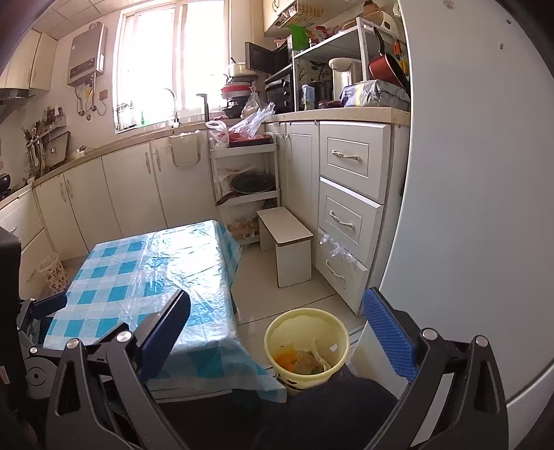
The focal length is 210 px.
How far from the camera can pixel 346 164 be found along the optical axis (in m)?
0.628

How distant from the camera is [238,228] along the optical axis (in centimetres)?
126.1

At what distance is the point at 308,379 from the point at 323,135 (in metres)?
0.755

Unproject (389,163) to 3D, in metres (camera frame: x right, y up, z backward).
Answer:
(0.293, 0.181, -0.484)

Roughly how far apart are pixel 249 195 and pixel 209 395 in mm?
999

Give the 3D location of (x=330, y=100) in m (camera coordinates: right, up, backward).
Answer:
(0.271, 0.677, -0.916)

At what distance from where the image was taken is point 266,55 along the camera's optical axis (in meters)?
1.238

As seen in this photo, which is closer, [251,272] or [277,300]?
[277,300]

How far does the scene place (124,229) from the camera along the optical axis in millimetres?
1202

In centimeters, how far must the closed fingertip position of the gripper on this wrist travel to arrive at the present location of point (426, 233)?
27.5

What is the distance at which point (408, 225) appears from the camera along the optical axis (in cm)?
30.7

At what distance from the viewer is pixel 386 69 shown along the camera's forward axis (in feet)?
1.672

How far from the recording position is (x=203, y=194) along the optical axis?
1.313 meters

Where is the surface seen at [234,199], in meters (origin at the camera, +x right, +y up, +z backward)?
(-0.232, 0.179, -1.142)

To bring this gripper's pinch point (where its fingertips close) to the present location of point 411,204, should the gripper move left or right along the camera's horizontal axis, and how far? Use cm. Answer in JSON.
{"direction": "right", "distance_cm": 21.4}

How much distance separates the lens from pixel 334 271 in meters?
0.829

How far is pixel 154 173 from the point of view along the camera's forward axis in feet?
3.722

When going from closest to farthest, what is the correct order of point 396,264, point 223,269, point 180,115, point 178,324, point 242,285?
1. point 178,324
2. point 396,264
3. point 223,269
4. point 242,285
5. point 180,115

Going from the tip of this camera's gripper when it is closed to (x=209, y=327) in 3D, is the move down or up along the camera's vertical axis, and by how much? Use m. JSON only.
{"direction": "down", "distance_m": 0.124}

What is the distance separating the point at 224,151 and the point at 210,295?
0.842 m

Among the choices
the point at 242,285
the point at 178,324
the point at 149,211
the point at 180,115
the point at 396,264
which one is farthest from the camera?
the point at 180,115

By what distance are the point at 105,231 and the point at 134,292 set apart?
1.166m

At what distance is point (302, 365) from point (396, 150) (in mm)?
668

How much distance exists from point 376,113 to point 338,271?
1.905 feet

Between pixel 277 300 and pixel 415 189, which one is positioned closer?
pixel 415 189

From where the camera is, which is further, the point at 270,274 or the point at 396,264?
the point at 270,274

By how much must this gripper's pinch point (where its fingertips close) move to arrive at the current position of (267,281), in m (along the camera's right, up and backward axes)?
(-0.051, -0.210, -0.922)
